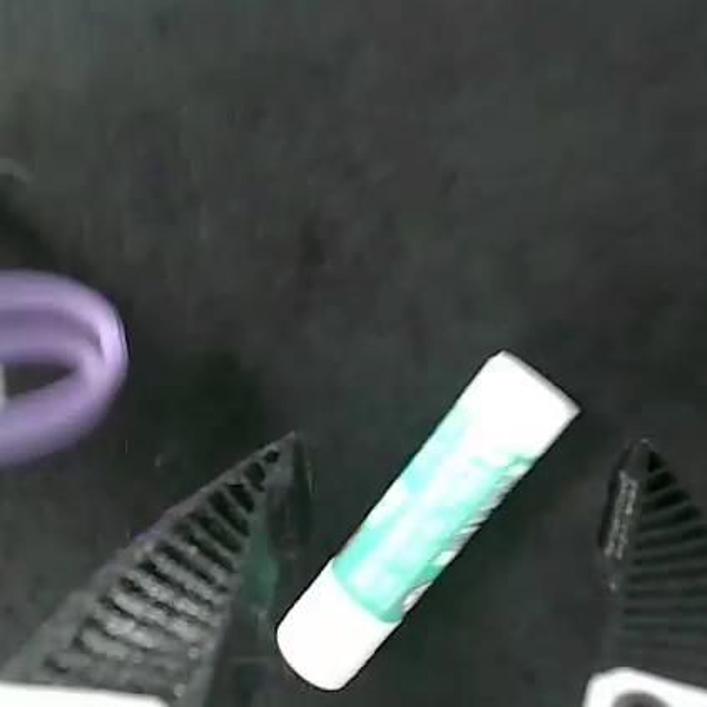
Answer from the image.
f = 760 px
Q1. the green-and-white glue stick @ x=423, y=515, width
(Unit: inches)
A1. I'd estimate 0.8 inches.

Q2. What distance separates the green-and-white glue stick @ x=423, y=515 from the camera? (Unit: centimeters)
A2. 15.8 centimeters.

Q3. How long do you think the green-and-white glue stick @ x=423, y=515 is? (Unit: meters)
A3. Approximately 0.082 meters.

